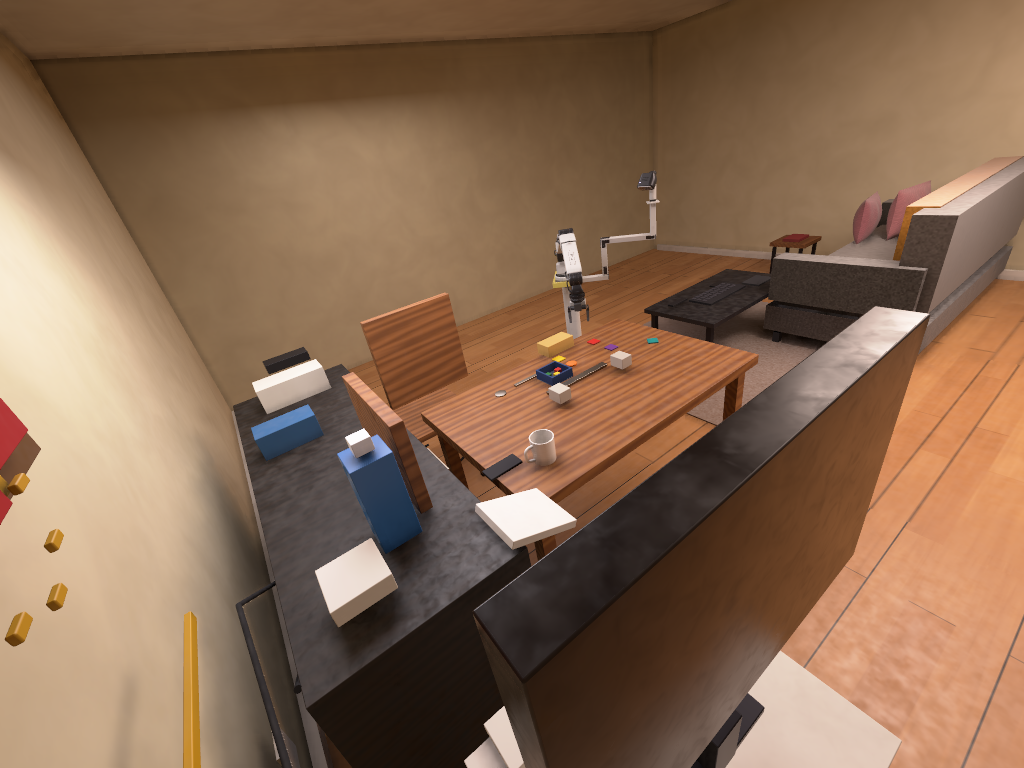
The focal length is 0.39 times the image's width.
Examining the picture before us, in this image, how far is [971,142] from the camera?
143.69 inches

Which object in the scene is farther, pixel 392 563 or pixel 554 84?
pixel 554 84

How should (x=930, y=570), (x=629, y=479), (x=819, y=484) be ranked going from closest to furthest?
(x=819, y=484) → (x=930, y=570) → (x=629, y=479)

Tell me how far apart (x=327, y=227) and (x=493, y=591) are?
386.8cm

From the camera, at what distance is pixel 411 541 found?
115.7cm

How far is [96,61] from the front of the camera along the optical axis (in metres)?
2.849

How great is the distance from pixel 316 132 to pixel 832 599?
15.251 ft

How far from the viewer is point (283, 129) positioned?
3.537m

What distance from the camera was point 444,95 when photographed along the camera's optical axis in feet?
13.726

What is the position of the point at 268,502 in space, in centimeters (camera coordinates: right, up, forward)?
(-80.0, -38.9, 140.5)

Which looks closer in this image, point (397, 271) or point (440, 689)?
point (440, 689)

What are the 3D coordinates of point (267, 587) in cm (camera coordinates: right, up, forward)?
(-63.3, -52.6, 110.7)

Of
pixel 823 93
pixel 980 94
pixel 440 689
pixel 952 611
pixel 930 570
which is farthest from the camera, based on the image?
pixel 823 93

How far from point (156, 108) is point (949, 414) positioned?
553.0 cm

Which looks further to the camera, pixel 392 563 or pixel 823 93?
pixel 823 93

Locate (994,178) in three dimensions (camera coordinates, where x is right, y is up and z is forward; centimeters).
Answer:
(329.5, 140.3, 292.1)

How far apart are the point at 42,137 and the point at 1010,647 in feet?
14.618

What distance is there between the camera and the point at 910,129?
12.827 ft

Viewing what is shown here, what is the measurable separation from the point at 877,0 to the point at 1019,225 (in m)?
2.288

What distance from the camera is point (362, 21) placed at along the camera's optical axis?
3128mm

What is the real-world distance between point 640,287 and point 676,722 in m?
5.234

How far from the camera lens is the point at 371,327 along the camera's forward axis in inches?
75.59

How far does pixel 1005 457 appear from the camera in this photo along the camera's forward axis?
2.115 m
